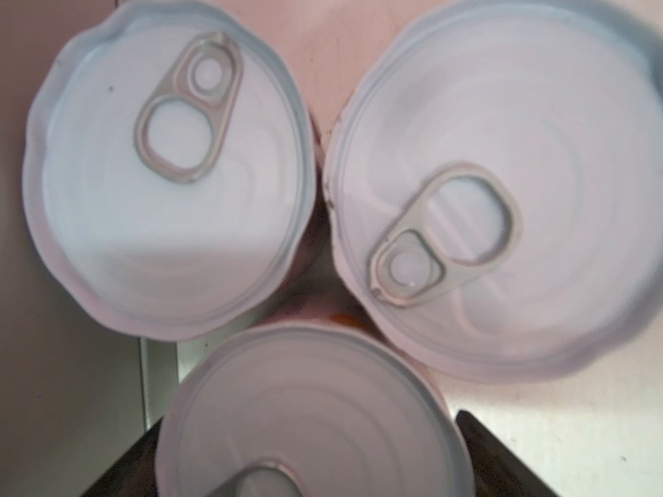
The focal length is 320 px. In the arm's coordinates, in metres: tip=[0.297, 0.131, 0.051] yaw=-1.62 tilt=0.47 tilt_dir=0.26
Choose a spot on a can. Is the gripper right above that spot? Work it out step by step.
Can: at (297, 388)
Going straight down, the gripper lands at: (306, 430)
Error right in the image ≈ 0.003 m
Error up in the image ≈ 0.024 m
Image right, in the arm's axes = (cos(yaw), sin(yaw)) = (cos(-1.62), sin(-1.62)) = (-0.049, -0.999)
Image up, in the arm's axes = (-sin(yaw), cos(yaw)) = (0.999, -0.049)
Move = error right × image right + error up × image up = 0.003 × (-0.049, -0.999) + 0.024 × (0.999, -0.049) = (0.024, -0.004) m
New position = tip + move = (0.297, 0.131) + (0.024, -0.004) = (0.321, 0.127) m
Distance to move = √(0.024² + (-0.004)²) = 0.024 m
Lined up (within 0.02 m)? 0.024 ≥ 0.02, so no
